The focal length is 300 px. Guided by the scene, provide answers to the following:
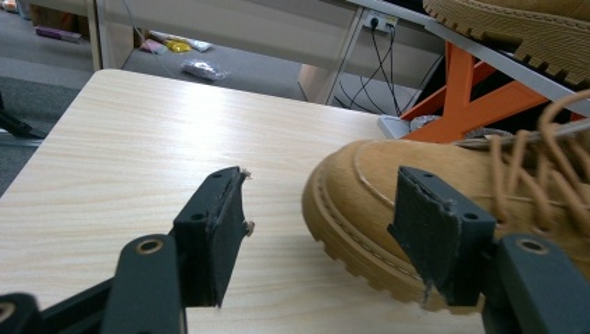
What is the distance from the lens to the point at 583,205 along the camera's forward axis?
150mm

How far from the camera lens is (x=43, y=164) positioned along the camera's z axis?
9.97 inches

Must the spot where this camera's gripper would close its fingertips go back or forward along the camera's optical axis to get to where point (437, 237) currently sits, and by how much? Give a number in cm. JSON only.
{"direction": "back", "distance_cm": 3.6}

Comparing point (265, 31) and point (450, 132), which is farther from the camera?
point (265, 31)

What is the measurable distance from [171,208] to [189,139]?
10.3 centimetres

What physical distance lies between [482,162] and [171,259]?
18.9 centimetres

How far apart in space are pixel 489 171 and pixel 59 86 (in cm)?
179.1

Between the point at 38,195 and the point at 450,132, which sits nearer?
the point at 38,195

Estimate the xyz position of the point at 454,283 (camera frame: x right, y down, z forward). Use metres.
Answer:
(0.038, 0.028, 0.072)

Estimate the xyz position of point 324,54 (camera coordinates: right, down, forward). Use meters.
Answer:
(0.166, -0.618, 1.658)

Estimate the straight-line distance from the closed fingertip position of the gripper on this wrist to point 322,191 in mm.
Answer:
83

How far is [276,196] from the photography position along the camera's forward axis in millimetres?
305

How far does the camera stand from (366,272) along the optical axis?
183 mm

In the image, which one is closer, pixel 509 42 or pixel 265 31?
pixel 509 42

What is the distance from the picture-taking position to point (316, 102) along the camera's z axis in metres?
1.930

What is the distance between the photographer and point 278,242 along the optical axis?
261 mm

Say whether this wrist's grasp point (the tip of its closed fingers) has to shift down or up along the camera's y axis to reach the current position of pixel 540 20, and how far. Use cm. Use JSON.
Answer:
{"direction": "up", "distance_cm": 14.5}

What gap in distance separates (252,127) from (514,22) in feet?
0.999

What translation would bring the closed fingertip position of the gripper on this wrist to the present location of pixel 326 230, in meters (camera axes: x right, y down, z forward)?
(0.010, 0.032, 0.078)

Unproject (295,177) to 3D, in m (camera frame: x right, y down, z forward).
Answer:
(0.001, 0.011, 0.338)

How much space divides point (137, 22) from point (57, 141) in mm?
1404

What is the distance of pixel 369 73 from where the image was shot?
177.0 centimetres

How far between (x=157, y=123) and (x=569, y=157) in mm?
359

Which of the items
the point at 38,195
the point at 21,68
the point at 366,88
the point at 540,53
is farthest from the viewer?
the point at 366,88

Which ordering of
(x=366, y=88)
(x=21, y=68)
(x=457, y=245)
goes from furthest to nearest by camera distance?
(x=366, y=88) > (x=21, y=68) > (x=457, y=245)

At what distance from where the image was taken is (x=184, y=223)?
70mm

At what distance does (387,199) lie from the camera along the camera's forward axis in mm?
173
